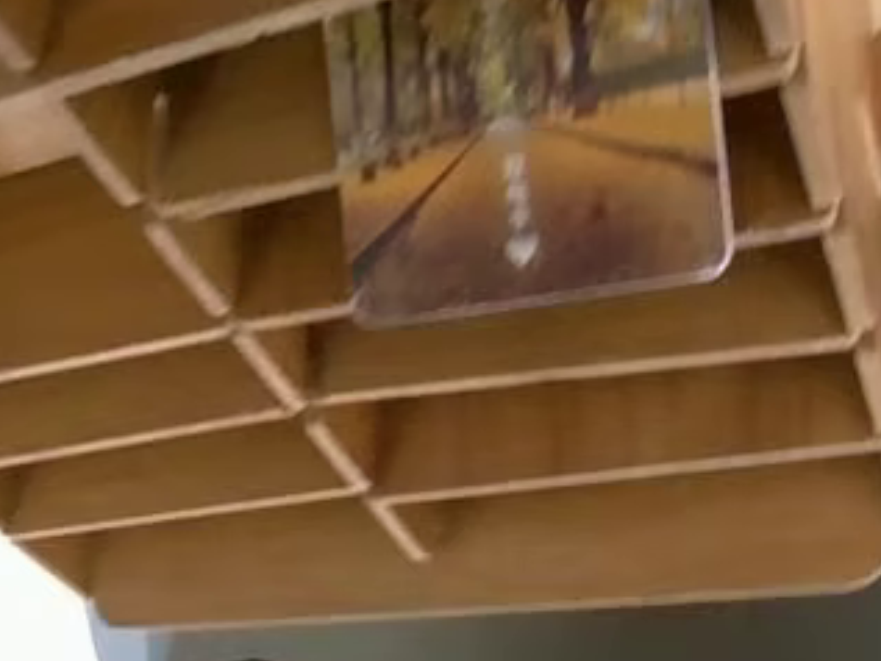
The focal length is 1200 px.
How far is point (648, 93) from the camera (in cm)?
16.9
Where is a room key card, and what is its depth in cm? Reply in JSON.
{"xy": [534, 131], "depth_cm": 17.7}
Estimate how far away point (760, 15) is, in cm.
15.7
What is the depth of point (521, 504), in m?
0.26
